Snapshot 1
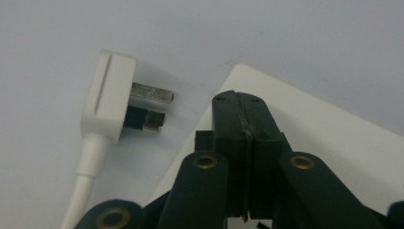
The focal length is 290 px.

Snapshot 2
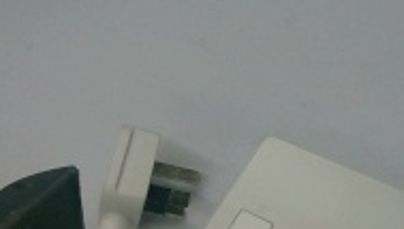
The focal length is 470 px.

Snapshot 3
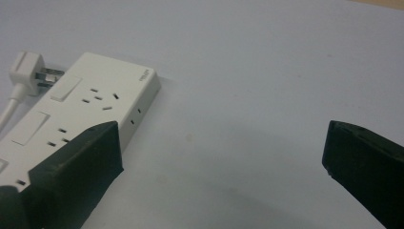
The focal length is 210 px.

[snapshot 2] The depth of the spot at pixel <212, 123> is 22.7 centimeters.
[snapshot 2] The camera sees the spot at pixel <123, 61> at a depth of 26.7 centimeters.
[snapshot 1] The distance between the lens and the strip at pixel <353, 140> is 10.6 centimeters.
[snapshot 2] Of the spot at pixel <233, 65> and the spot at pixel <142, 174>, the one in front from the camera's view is the spot at pixel <142, 174>.
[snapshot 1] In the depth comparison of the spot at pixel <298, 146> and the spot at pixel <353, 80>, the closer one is the spot at pixel <298, 146>.
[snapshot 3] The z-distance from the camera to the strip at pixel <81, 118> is 17.3 centimeters.
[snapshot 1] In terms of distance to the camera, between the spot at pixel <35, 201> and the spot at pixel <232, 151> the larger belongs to the spot at pixel <35, 201>.
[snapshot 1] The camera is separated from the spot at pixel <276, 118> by 11.3 centimeters.
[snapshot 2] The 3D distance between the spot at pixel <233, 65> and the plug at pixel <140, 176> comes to 9.4 centimeters.
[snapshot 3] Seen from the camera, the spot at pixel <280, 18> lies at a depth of 27.8 centimeters.
